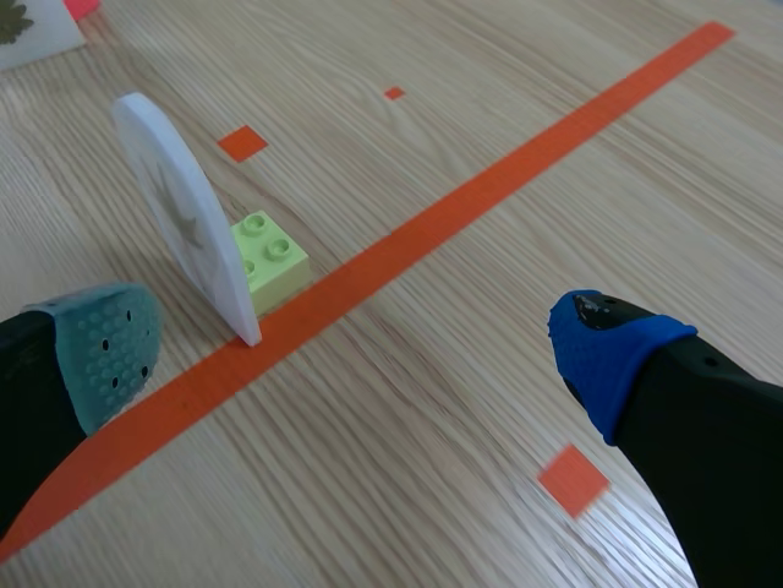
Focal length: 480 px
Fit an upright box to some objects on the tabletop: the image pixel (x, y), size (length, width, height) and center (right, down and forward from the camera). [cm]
- white card: [193, 224], [5.5, 1.6, 8.5], [-6.6, -1.9, 16.3] cm

